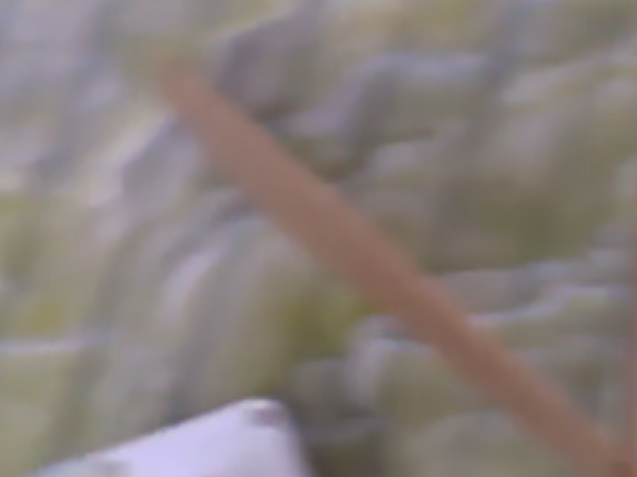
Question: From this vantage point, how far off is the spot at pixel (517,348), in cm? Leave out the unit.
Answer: 55.5

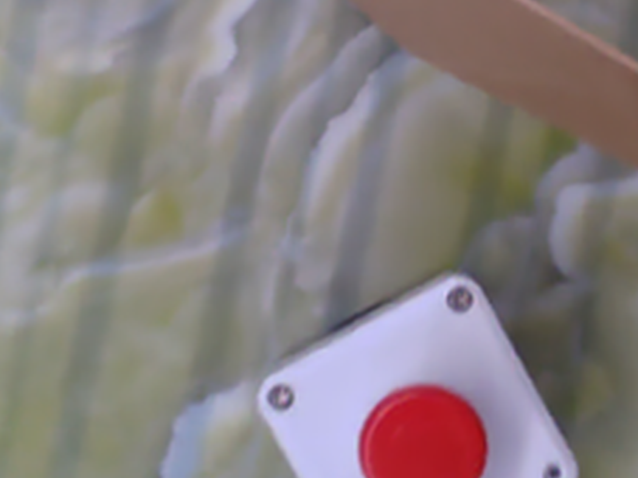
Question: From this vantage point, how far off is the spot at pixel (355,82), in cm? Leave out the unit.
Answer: 42.5

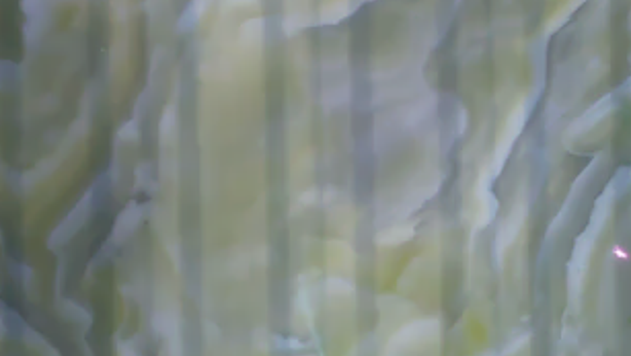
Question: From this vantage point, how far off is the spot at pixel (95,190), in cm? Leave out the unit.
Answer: 43.0

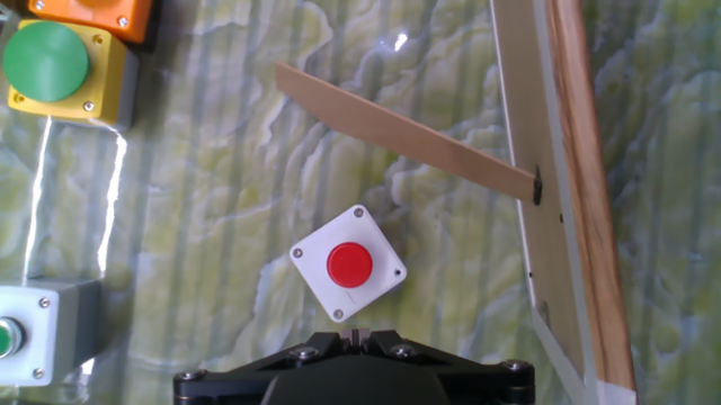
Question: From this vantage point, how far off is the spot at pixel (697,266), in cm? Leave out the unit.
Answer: 48.8

